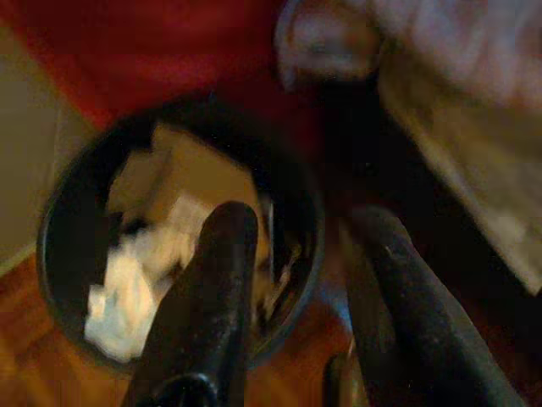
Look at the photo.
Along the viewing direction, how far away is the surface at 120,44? 26.4 centimeters
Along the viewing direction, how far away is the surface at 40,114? 43.9 centimeters
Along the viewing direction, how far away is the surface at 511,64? 22.7 centimeters
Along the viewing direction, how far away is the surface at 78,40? 24.6 centimeters
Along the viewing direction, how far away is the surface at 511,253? 35.1 centimeters
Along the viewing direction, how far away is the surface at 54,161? 50.8 centimeters
